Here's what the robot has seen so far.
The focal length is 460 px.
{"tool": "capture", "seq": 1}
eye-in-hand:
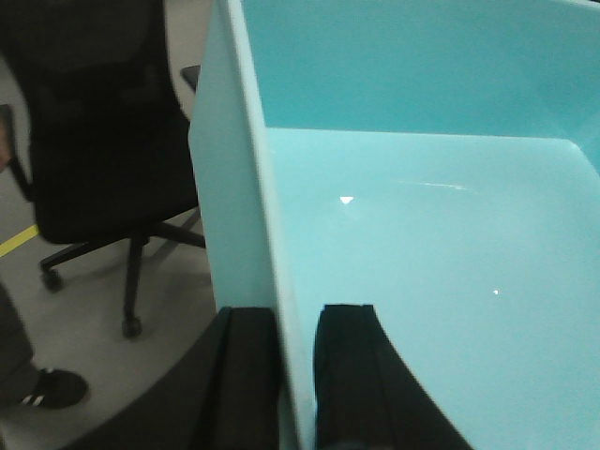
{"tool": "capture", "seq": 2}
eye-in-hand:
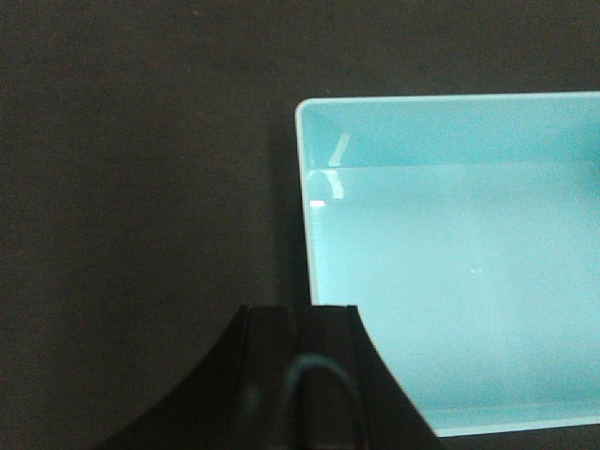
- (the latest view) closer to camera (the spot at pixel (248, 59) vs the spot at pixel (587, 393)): The spot at pixel (587, 393).
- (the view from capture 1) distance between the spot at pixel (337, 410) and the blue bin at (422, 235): 18.3 centimetres.
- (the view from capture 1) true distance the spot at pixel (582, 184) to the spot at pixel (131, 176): 99.0 centimetres.
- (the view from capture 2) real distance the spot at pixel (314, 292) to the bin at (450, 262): 16.3 centimetres.
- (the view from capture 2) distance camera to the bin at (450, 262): 41.5 centimetres.
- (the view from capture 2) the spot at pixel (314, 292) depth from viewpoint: 31.2 centimetres.
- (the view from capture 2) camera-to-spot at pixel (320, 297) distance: 36.8 centimetres.
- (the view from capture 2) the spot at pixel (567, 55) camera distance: 53.0 centimetres.
